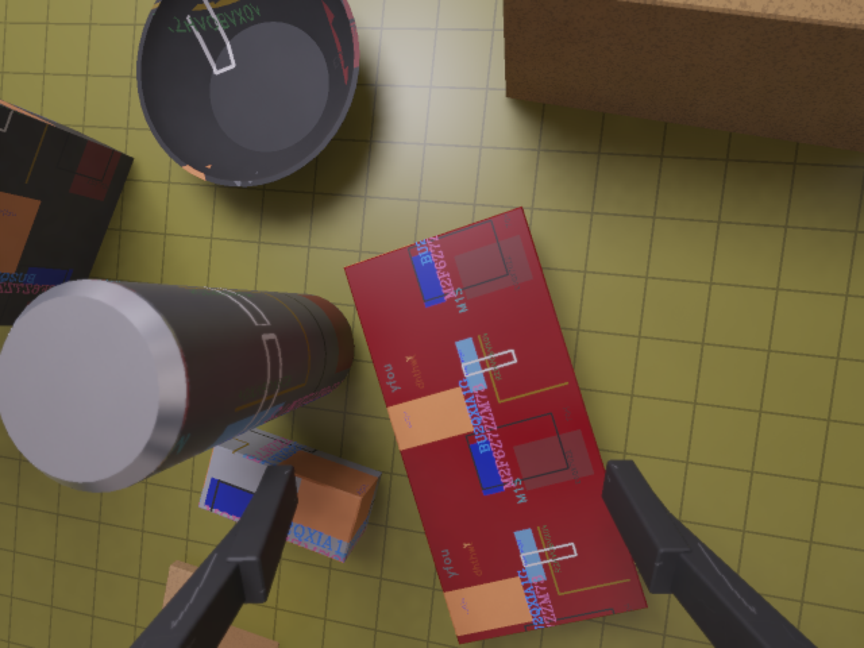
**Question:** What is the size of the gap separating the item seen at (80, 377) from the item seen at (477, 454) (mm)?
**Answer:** Approx. 13 millimetres

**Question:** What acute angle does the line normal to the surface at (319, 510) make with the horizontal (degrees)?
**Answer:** Approx. 90°

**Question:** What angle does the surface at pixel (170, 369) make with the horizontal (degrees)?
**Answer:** Approx. 45°

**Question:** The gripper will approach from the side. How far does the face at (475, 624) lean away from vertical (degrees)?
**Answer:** Approx. 90°

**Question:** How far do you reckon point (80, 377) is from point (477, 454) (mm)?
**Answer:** Approx. 143 millimetres

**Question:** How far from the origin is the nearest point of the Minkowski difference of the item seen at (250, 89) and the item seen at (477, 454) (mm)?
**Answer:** Approx. 48 millimetres

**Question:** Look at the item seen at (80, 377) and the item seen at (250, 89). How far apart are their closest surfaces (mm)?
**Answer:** Approx. 49 millimetres

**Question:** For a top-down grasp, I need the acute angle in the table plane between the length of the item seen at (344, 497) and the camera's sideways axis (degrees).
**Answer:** Approx. 16°

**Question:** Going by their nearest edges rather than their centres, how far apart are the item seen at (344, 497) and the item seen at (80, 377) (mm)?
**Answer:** Approx. 23 millimetres

